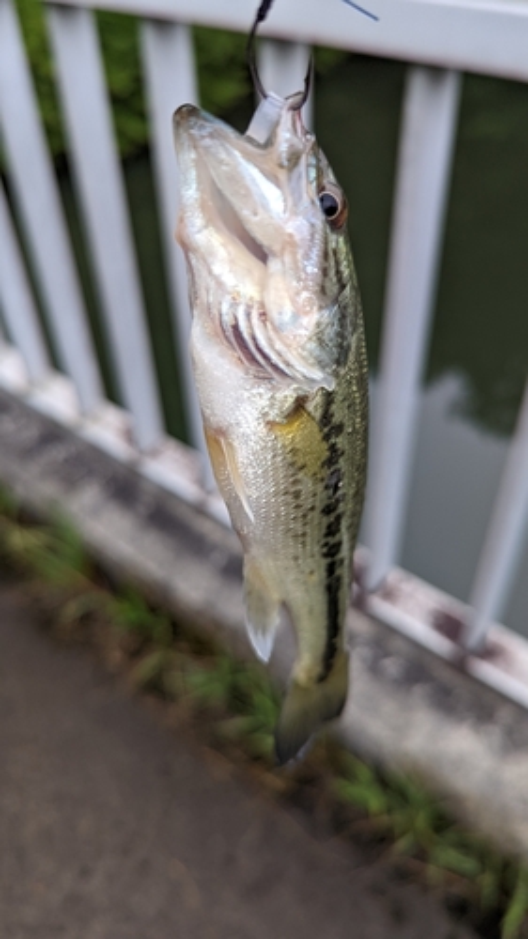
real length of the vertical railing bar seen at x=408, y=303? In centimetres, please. 70
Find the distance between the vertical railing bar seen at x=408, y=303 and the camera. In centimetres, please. 149
